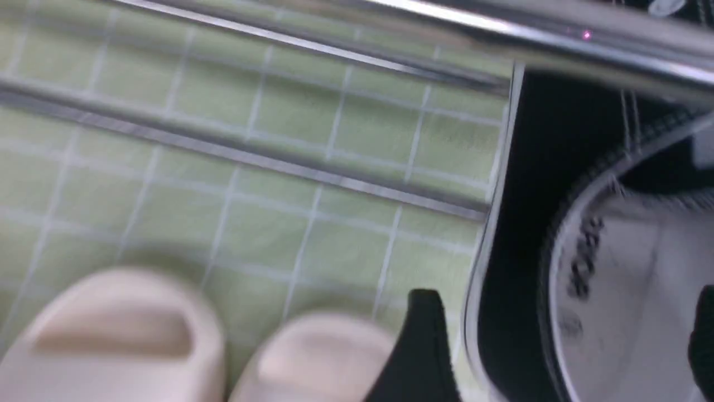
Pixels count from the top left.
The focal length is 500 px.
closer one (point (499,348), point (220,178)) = point (499,348)
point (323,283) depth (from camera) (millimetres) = 288
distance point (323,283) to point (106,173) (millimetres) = 144
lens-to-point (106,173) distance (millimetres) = 300
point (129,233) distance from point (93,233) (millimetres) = 21
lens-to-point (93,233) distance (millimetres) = 295
